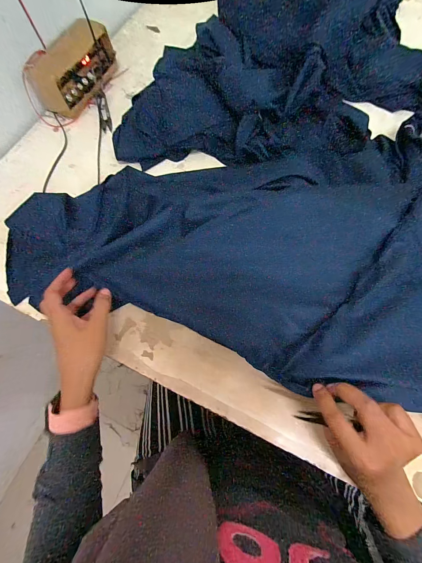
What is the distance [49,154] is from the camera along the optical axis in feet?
1.631

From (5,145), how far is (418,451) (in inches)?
32.00

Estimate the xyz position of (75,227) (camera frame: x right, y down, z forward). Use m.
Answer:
(-0.209, -0.084, 0.389)

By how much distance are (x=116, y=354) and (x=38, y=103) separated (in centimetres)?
53.7

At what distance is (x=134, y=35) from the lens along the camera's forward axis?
0.617 m

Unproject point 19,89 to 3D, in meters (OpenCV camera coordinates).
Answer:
(-0.383, -0.383, 0.504)

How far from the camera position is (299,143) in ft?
1.441

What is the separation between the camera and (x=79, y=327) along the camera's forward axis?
1.021 feet

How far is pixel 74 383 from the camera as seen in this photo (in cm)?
29.9

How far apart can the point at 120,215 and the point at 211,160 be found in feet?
0.668

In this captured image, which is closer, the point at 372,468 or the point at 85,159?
the point at 372,468

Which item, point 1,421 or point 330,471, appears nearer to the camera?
point 330,471

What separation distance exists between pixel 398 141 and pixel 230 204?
30.9 centimetres

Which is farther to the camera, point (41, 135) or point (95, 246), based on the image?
point (41, 135)

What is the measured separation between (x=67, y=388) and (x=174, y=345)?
14.2cm

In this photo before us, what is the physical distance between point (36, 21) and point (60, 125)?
0.619ft

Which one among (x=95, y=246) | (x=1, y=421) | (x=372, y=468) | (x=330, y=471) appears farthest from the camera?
(x=1, y=421)

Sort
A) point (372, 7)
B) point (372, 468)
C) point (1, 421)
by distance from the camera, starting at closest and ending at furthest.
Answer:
point (372, 468) < point (372, 7) < point (1, 421)

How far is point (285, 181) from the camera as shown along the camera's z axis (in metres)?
0.407

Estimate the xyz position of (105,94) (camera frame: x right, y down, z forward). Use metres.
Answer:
(-0.230, -0.409, 0.551)

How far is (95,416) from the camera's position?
1.041ft

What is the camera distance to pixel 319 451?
31.7 cm

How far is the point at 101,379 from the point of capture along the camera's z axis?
988mm
